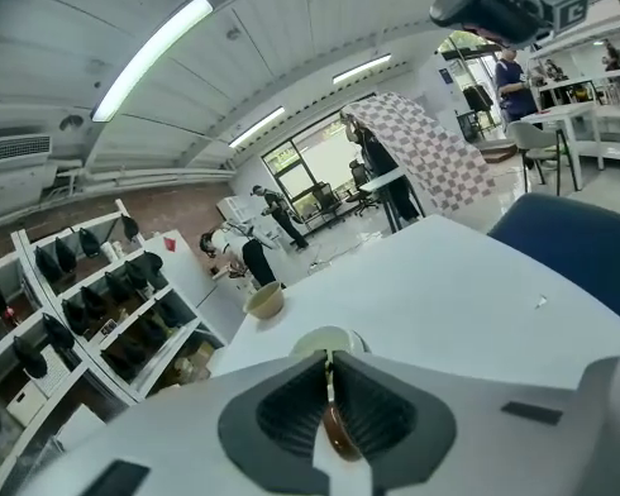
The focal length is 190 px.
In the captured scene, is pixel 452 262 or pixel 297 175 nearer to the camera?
pixel 452 262

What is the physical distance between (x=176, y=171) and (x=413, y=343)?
4.043 meters

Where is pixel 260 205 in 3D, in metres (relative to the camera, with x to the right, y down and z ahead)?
(-1.489, -1.262, 5.578)

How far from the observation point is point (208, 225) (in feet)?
13.051

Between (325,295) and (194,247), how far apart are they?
3605 millimetres

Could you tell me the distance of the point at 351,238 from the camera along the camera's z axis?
399.0 cm

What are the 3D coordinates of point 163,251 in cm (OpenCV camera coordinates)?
(-164.6, 2.0, 189.6)

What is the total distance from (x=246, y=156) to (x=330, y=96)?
2.786 meters

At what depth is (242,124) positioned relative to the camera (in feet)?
11.975

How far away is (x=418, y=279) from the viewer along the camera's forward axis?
318mm

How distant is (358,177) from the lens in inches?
166.68

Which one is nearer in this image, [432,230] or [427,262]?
[427,262]

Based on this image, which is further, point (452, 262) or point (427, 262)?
point (427, 262)

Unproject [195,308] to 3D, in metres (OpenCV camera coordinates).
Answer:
(-1.277, 0.650, 1.913)

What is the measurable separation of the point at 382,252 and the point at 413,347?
286 mm

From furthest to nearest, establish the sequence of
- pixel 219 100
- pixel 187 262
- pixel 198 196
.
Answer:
pixel 198 196, pixel 219 100, pixel 187 262

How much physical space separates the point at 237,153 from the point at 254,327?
18.676ft

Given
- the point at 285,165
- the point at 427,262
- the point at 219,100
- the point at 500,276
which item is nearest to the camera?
the point at 500,276

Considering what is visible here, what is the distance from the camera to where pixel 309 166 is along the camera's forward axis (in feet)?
17.132

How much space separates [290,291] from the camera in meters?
0.569

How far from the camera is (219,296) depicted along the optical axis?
2.399m

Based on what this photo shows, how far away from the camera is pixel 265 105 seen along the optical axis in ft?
11.114

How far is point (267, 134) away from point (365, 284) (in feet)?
18.223
